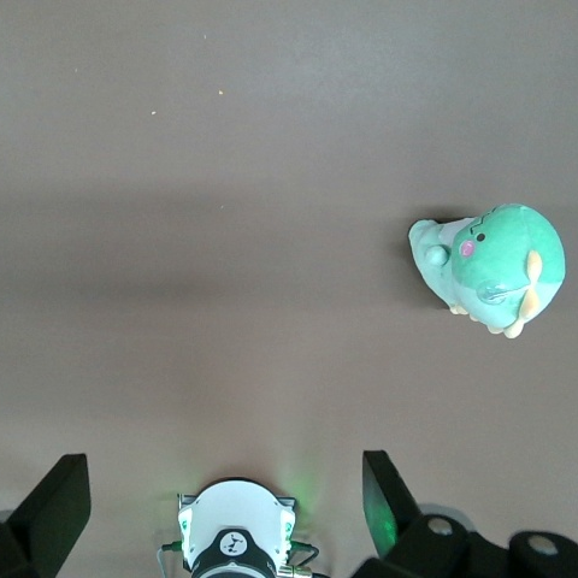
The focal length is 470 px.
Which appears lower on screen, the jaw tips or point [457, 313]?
The jaw tips
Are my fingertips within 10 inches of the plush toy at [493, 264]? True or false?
False
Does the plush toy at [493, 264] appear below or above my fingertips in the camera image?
Above
